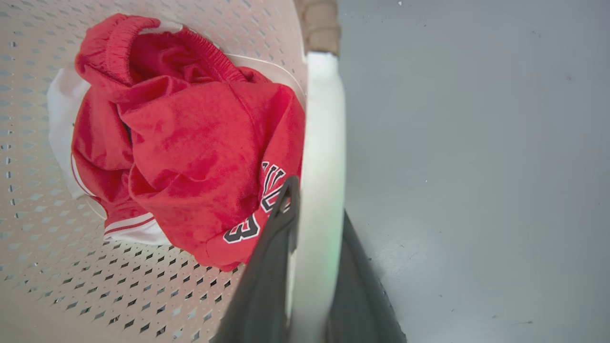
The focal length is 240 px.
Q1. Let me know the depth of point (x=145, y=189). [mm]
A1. Depth: 172 mm.

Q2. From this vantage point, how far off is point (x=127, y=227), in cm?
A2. Depth: 21.8 cm.

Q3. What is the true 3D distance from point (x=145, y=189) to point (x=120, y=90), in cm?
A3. Approximately 7.2 cm.

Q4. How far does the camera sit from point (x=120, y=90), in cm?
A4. The camera is 16.3 cm from point (x=120, y=90).

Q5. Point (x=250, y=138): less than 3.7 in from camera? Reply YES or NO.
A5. NO

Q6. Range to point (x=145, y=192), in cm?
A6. It's 17.2 cm away.

